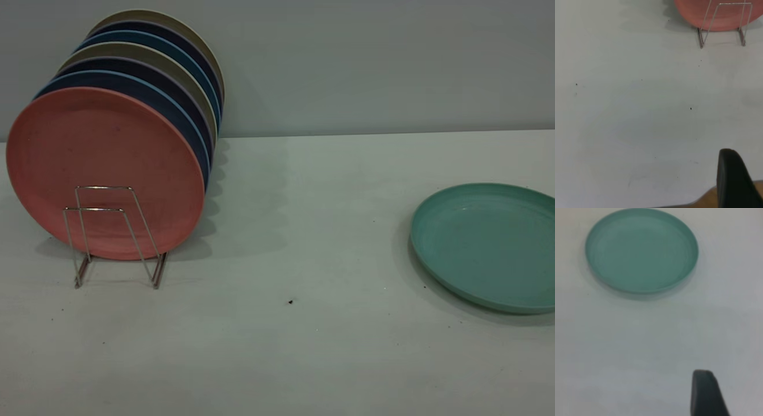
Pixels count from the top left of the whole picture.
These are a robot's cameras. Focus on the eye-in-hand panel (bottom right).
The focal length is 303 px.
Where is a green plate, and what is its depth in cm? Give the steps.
Pixel: (642, 248)
Edges: (585, 251), (698, 251)
Apparent size = 698 - 585 = 113 px
True size ≈ 20.0 cm
Depth = focal length · true size / apparent size = 303 · 20.0 / 113 = 53.6 cm
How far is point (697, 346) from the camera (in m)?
0.472
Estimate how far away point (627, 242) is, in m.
0.569
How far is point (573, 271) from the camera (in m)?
0.534
